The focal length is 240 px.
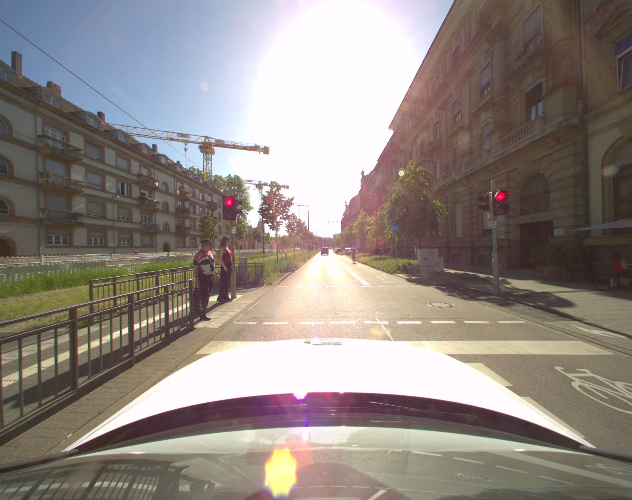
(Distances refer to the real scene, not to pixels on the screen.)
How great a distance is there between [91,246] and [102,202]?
17.2 feet

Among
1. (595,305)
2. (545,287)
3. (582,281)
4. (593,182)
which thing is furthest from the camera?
(593,182)

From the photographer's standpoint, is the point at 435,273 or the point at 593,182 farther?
the point at 435,273

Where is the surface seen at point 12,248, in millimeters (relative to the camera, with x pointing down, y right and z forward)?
(-23, -24979, 19153)

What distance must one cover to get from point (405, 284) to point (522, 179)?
29.6 feet

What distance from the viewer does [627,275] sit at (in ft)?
23.0

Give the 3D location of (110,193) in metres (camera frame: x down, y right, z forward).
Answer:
(-6.45, -24.74, 27.90)

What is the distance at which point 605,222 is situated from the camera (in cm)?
883

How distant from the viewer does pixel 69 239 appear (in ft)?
76.8

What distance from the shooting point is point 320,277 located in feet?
41.9

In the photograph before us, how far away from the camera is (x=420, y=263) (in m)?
14.5

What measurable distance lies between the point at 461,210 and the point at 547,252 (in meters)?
9.71

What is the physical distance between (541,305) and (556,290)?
2.27 metres

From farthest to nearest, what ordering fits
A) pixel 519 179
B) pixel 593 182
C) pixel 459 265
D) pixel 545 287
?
pixel 459 265
pixel 519 179
pixel 593 182
pixel 545 287

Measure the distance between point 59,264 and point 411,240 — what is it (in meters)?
30.3

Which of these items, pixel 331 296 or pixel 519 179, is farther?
pixel 519 179

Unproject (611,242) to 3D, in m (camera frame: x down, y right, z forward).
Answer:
(-0.24, 10.54, 8.58)

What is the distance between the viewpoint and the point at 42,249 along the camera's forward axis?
21.0 m

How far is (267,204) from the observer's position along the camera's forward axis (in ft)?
55.2

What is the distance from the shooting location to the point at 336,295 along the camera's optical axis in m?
7.71

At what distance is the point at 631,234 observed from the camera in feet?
26.2

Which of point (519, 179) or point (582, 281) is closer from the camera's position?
point (582, 281)

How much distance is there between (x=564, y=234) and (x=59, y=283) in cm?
2280
